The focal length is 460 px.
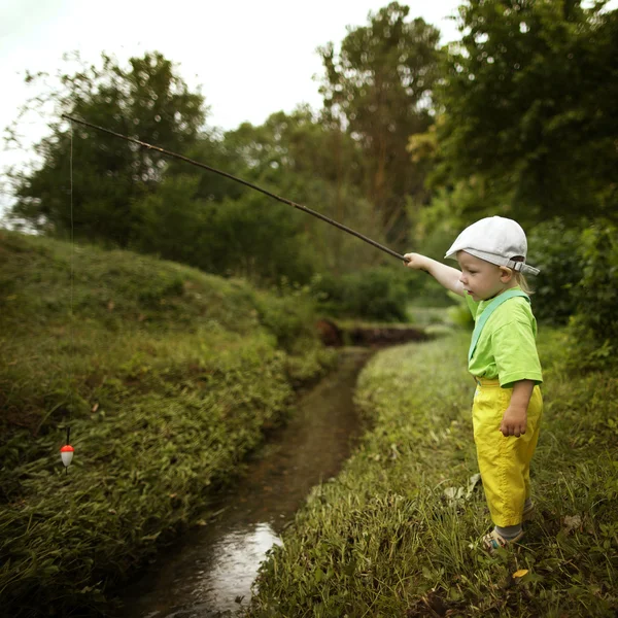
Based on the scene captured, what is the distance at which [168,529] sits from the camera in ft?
12.3

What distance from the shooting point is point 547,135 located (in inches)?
272

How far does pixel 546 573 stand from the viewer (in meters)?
2.14

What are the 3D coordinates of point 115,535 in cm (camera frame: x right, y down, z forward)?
(-136, 159, 321)

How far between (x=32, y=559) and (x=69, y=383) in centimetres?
186

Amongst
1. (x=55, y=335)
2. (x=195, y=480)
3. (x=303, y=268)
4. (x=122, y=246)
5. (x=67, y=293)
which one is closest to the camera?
(x=195, y=480)

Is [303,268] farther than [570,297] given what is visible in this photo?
Yes

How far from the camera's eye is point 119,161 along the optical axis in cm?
1083

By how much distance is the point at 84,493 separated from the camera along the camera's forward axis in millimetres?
3330

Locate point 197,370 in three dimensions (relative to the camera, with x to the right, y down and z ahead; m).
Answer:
(-1.51, 0.83, 6.17)

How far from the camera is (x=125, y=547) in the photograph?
10.6 feet

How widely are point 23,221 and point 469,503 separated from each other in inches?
379

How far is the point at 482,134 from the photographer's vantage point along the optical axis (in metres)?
7.70

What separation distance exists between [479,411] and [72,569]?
8.52 feet

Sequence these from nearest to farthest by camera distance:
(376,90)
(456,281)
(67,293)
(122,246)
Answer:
(456,281) → (67,293) → (122,246) → (376,90)

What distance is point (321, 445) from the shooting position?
19.2 feet

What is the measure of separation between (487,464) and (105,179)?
10.4m

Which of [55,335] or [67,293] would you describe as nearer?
[55,335]

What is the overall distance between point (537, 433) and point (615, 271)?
8.94 feet

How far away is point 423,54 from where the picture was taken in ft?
64.3

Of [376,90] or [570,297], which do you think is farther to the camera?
[376,90]

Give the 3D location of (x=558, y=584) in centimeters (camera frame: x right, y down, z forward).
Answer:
(111, 122, 202)

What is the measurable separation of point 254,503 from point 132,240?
842 cm
